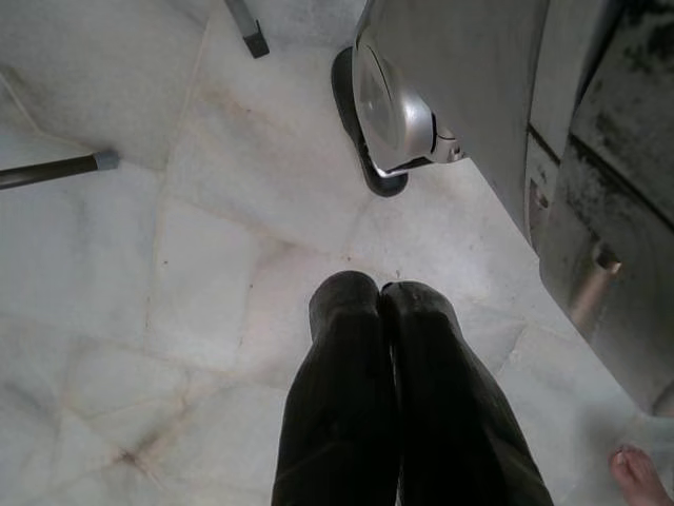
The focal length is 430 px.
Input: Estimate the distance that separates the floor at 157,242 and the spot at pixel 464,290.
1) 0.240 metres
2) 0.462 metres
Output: 2) 0.462 metres
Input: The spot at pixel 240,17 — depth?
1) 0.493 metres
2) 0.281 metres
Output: 1) 0.493 metres
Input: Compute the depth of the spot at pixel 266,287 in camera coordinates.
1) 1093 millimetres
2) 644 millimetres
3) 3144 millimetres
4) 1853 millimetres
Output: 2) 644 millimetres
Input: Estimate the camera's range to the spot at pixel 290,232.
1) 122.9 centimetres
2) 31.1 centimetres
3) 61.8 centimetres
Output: 3) 61.8 centimetres
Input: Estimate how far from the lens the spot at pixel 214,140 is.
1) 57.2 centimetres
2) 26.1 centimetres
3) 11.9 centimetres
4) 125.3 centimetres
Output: 1) 57.2 centimetres
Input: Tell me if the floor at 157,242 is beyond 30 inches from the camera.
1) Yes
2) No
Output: 2) No
